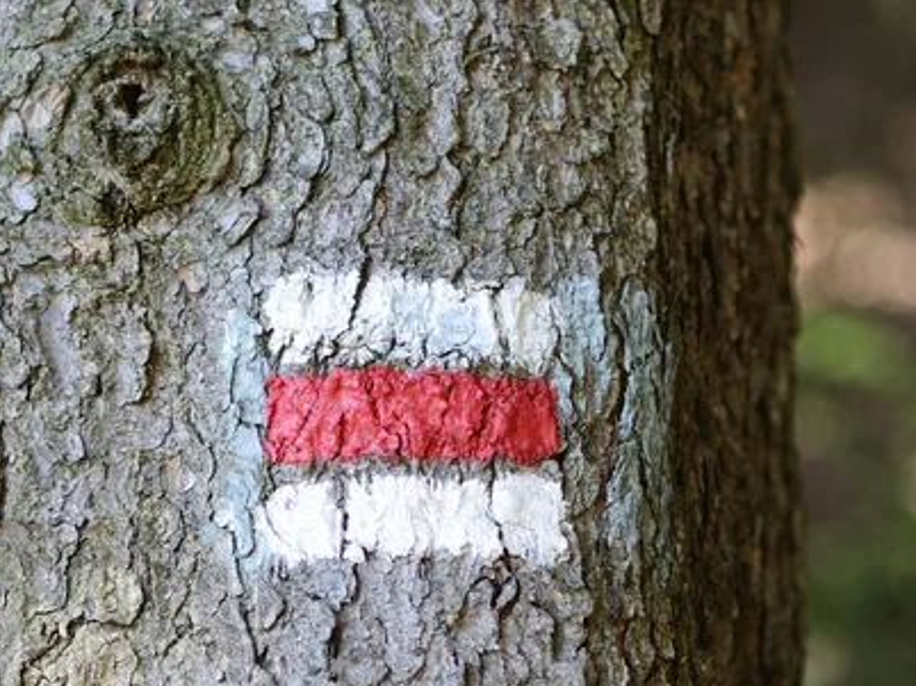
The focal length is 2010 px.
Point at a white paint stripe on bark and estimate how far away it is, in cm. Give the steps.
Pixel: (415, 518)
Edges: (258, 520), (563, 516)
Apparent size = sqrt((563 - 258)^2 + (520 - 516)^2) = 305 px
Physical size ≈ 10.4 cm
Depth = focal length * physical size / apparent size = 2010 * 10.4 / 305 = 68.5 cm
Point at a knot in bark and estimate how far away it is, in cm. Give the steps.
Pixel: (140, 133)
Edges: (83, 222), (190, 60)
Apparent size = sqrt((190 - 83)^2 + (222 - 60)^2) = 194 px
Physical size ≈ 6.7 cm
Depth = focal length * physical size / apparent size = 2010 * 6.7 / 194 = 69.4 cm
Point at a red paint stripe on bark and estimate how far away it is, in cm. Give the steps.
Pixel: (409, 415)
Edges: (267, 415), (554, 418)
Apparent size = sqrt((554 - 267)^2 + (418 - 415)^2) = 287 px
Physical size ≈ 9.8 cm
Depth = focal length * physical size / apparent size = 2010 * 9.8 / 287 = 68.6 cm
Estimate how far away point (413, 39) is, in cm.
70.2
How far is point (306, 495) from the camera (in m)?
0.686
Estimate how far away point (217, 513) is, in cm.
68.8
